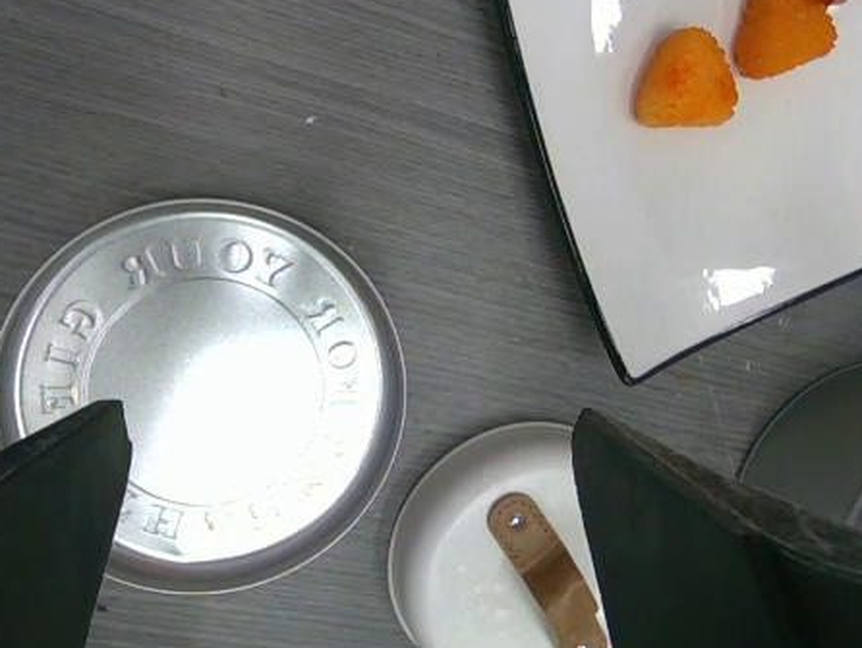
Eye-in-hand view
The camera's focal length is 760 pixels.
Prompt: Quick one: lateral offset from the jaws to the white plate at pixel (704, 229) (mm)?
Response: 130 mm right

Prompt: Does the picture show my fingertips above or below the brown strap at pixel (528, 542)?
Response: above

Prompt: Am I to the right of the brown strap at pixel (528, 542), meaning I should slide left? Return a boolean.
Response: false

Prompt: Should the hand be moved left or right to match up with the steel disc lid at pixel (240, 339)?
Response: left

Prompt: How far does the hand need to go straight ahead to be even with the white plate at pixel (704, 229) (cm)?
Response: 12.7 cm

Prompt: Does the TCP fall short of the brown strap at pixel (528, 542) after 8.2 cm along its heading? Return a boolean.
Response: false

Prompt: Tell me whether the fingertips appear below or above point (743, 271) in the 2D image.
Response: below

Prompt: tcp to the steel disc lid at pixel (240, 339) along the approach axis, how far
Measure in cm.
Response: 8.5 cm

